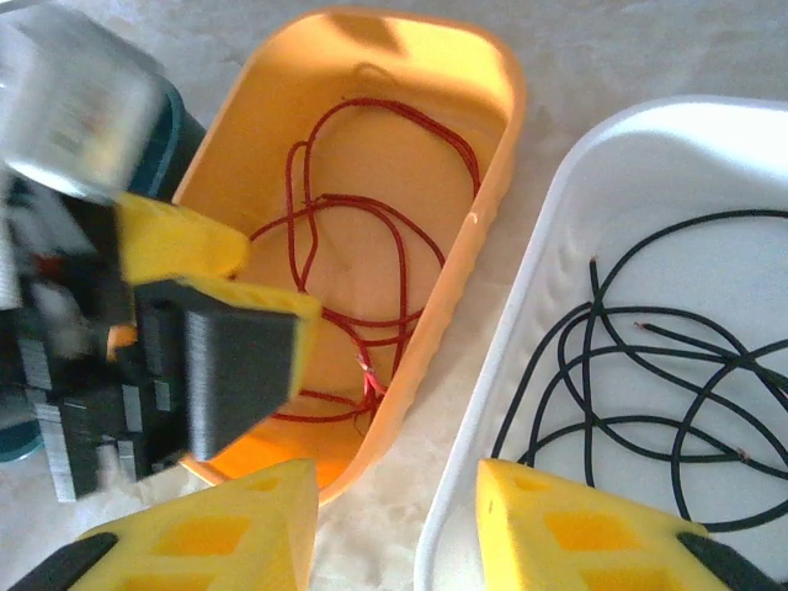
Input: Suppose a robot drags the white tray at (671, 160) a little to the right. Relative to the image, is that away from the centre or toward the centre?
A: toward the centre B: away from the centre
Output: B
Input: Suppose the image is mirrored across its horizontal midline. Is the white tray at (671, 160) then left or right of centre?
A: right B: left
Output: A
